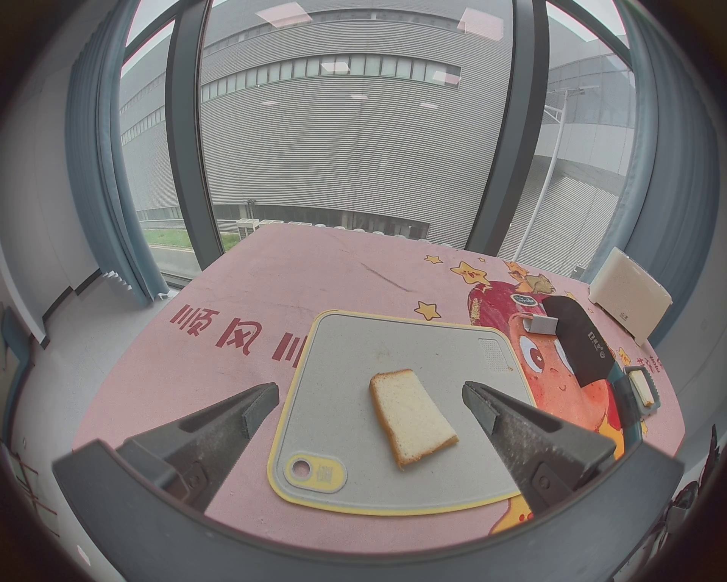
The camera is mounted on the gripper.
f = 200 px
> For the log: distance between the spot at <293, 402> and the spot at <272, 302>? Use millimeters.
~145 millimeters
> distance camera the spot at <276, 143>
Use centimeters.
~68.0 centimeters
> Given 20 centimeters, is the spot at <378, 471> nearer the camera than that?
yes
